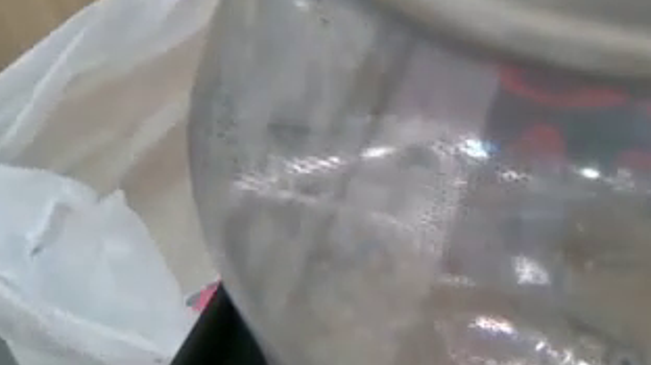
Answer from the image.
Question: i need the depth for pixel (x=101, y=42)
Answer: 45.1 cm.

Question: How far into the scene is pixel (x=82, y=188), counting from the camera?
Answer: 40.5 cm.

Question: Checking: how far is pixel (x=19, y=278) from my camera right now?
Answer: 35.4 cm.

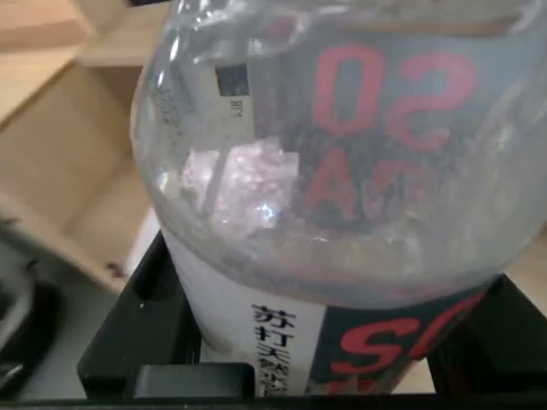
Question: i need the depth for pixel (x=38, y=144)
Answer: 79.6 cm.

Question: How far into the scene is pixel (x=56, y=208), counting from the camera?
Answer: 86.5 cm.

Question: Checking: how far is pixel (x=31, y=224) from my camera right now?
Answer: 82.3 cm.

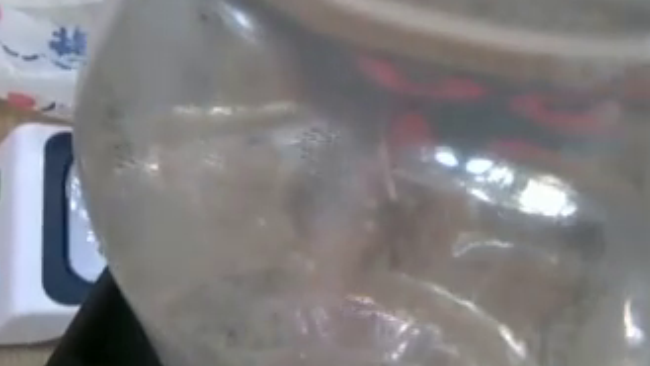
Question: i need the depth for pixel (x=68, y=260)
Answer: 28.9 cm.

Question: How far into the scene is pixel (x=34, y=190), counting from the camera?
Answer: 29.2 cm.

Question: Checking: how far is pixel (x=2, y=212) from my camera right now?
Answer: 29.4 cm.

